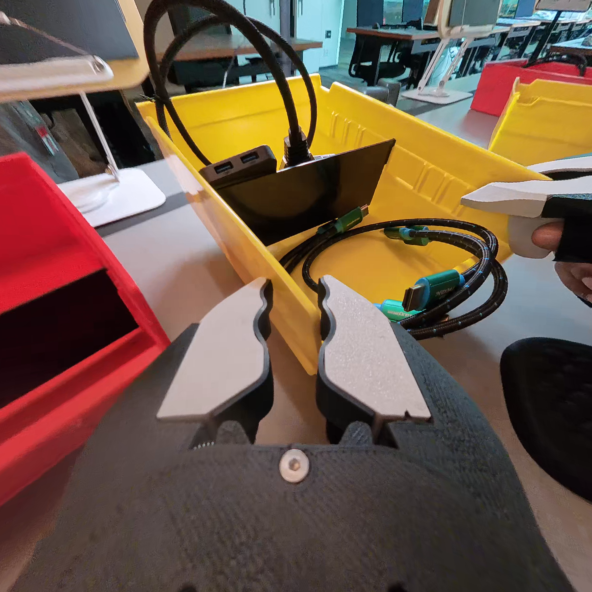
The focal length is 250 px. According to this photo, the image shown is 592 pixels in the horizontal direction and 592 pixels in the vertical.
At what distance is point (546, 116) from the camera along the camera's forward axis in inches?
16.02

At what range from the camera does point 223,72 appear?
144.9cm

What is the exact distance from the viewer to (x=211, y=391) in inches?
2.69

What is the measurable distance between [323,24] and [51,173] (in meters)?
5.80

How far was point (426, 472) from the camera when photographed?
0.05m

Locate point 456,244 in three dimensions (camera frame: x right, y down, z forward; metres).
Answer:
(0.125, -0.040, 0.193)

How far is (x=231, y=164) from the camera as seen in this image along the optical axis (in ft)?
0.61

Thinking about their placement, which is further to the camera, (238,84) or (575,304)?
(238,84)

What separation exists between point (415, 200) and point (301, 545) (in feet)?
0.92

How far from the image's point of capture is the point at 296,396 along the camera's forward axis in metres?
0.21

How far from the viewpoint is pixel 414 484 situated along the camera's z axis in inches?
1.87

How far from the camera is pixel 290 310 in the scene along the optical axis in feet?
0.46

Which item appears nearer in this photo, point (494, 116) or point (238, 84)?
point (494, 116)

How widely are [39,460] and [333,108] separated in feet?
1.33

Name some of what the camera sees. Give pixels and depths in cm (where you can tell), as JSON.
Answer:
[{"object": "red plastic bin", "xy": [63, 256], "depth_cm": 31.6}, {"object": "black switch box", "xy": [238, 165], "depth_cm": 18.3}, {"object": "large yellow plastic bin", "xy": [289, 307]}, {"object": "glossy black divider panel", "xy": [304, 192], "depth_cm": 23.0}, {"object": "thick black braided cable", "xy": [281, 80]}]

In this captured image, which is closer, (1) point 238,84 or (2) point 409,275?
(2) point 409,275

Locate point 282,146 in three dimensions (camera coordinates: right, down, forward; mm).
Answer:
(-17, -191, 318)

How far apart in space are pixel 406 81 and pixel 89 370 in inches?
197.58
